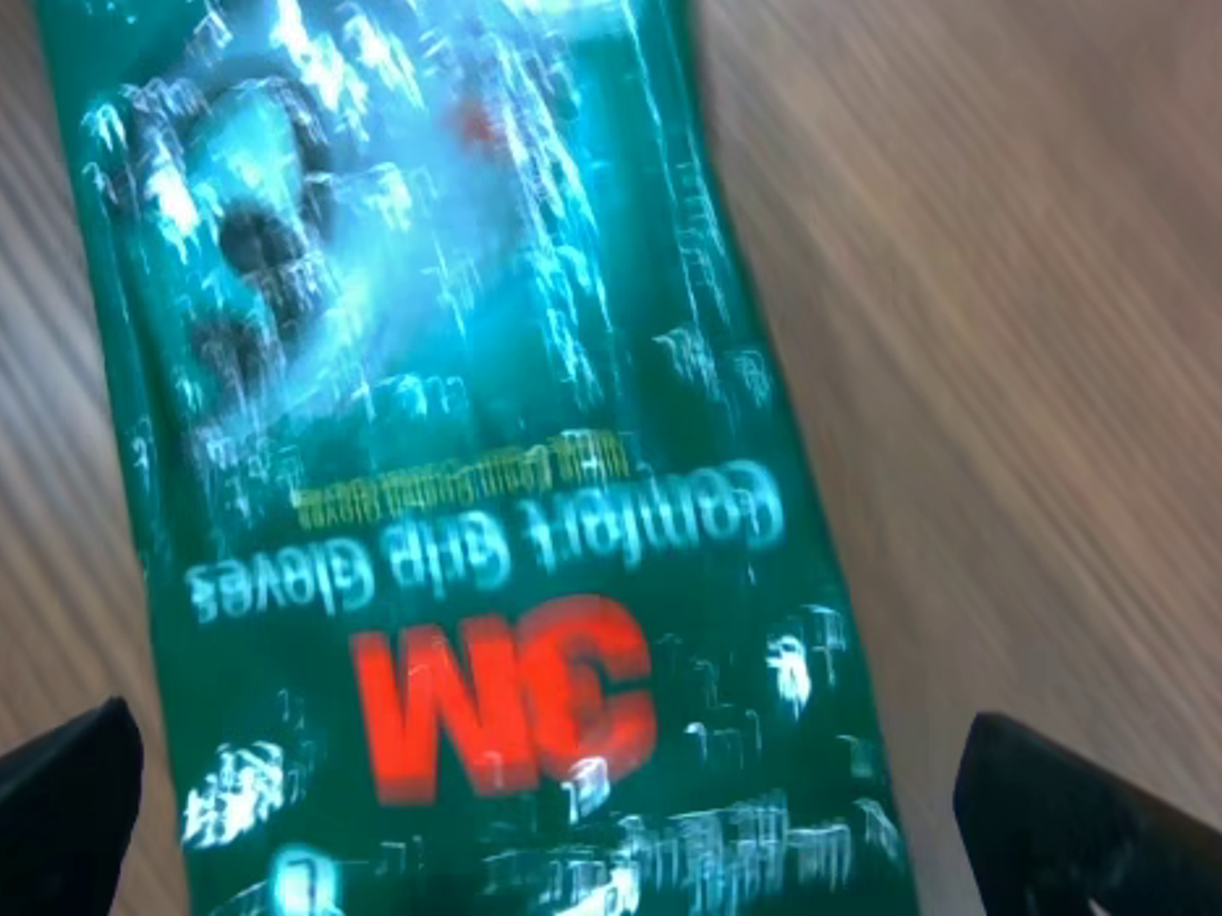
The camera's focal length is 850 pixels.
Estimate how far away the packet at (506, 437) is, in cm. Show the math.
Actual span ≈ 13.1 cm
Edge pixels: (128, 502), (783, 390)
Apparent span = √((783 - 128)² + (502 - 390)²) = 665 px
Depth = focal length × actual span / apparent span = 850 × 13.1 / 665 = 16.7 cm
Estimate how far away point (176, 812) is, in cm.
17.2
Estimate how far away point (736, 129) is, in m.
0.166
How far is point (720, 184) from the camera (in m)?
0.166
